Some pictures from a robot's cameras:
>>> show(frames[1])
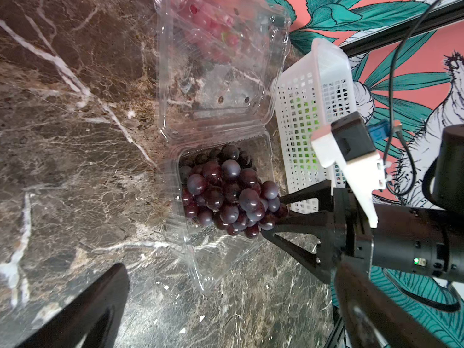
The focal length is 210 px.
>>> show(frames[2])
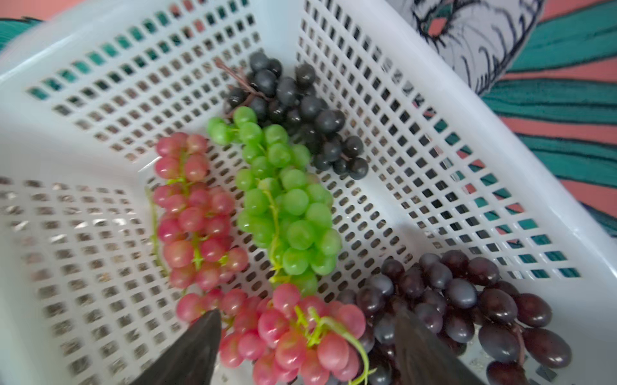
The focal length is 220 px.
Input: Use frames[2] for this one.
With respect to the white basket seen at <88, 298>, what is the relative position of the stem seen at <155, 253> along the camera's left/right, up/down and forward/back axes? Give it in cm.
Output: right: 1.1cm, up: 1.6cm, forward: 4.5cm
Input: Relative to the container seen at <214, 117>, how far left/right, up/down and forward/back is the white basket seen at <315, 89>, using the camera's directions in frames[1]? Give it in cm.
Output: right: 16.0cm, up: 4.8cm, forward: 4.1cm
